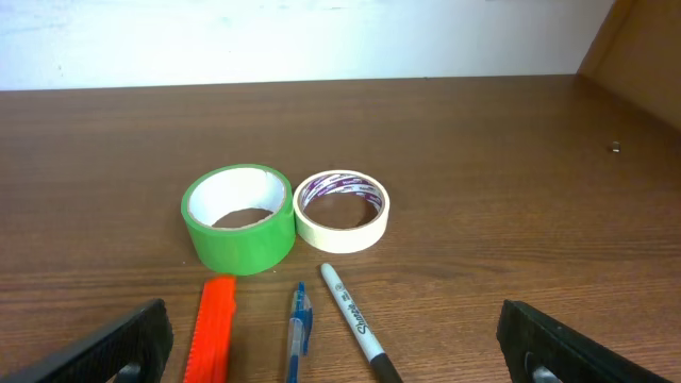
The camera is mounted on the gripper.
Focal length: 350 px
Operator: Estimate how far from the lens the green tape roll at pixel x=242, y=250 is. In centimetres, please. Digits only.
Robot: 26.3
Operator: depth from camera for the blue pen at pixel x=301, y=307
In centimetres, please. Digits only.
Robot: 25.4
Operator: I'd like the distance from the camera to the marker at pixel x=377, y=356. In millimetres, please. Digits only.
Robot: 225
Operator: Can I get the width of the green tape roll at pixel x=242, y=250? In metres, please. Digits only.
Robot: 0.083
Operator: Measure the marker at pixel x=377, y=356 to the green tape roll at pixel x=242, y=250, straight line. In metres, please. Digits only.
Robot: 0.123
